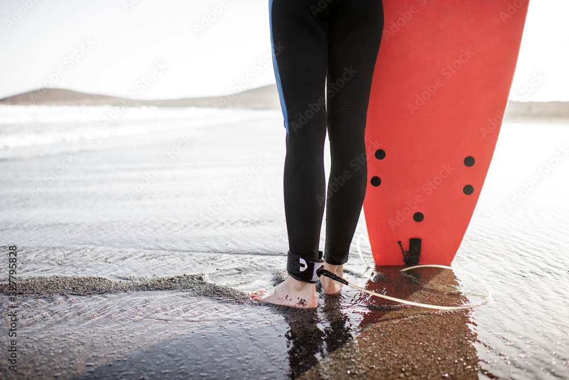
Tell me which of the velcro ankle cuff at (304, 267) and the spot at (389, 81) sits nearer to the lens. velcro ankle cuff at (304, 267)
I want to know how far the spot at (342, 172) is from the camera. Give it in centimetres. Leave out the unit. 141.5
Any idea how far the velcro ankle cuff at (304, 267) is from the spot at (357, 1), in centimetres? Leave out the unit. 72.3
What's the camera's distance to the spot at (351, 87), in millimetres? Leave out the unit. 1425
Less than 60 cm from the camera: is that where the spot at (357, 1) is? No
